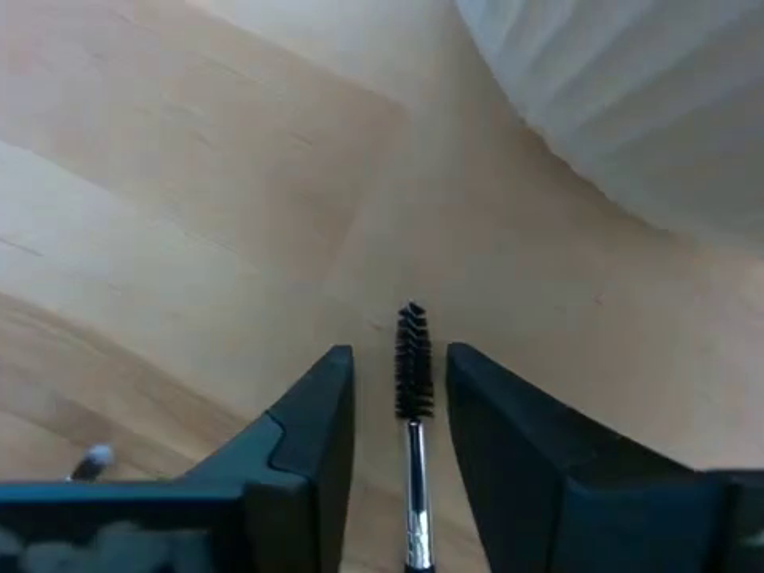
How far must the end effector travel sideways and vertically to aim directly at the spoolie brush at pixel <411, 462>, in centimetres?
right by 0.0 cm, then down by 1.7 cm
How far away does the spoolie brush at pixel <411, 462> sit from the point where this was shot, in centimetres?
10.7 cm
